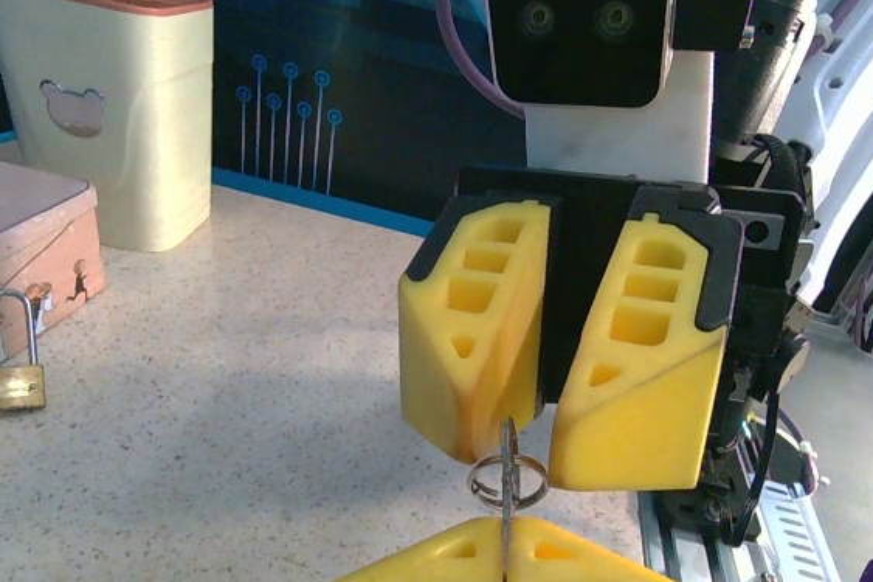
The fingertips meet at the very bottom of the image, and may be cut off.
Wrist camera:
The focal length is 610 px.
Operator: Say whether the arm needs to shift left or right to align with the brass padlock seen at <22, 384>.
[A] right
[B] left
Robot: B
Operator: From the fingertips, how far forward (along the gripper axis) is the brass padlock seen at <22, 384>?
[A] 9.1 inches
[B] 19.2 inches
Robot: A
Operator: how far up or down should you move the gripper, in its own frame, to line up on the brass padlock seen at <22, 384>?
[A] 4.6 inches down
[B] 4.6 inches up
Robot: A
